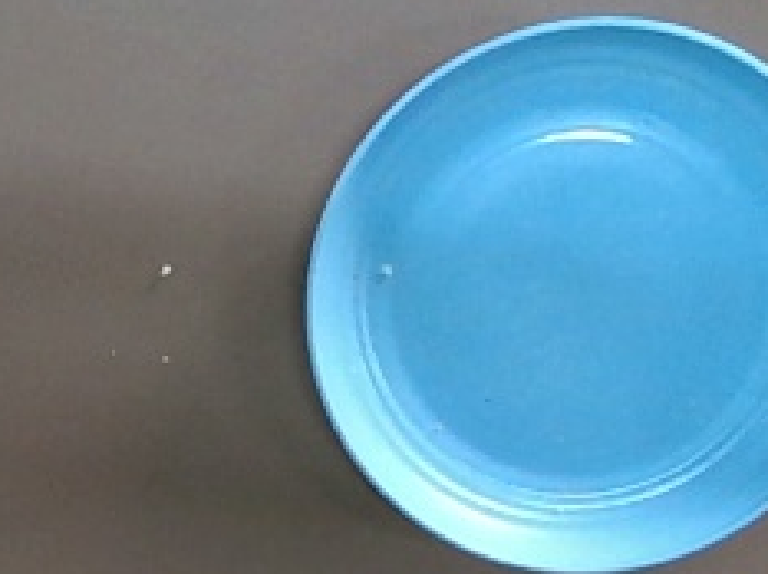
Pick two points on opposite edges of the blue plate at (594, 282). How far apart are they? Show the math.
Physical size ≈ 19.6 cm
Opposite edges: (594, 21), (594, 572)
Apparent size = 572 - 21 = 551 px
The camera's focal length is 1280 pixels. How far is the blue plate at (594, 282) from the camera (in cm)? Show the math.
Depth = focal length · physical size / apparent size = 1280 · 19.6 / 551 = 45.5 cm
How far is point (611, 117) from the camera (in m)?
0.444
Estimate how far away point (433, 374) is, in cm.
46.9
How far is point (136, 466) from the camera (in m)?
0.489
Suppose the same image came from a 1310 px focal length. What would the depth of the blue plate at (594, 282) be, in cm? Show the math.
Depth = focal length · physical size / apparent size = 1310 · 19.6 / 551 = 46.6 cm
